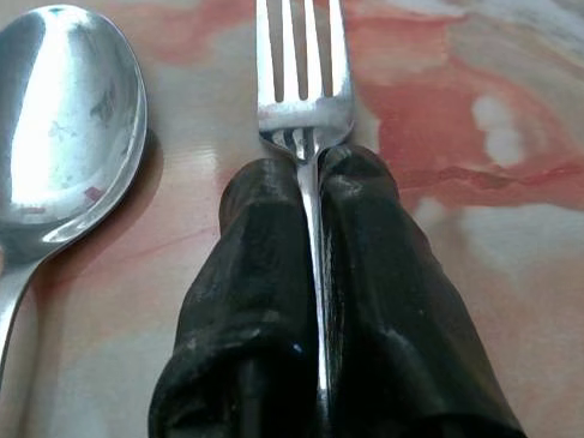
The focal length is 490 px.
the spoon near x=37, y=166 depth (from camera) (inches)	4.1
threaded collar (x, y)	no threaded collar visible
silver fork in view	yes
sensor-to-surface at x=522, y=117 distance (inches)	5.1
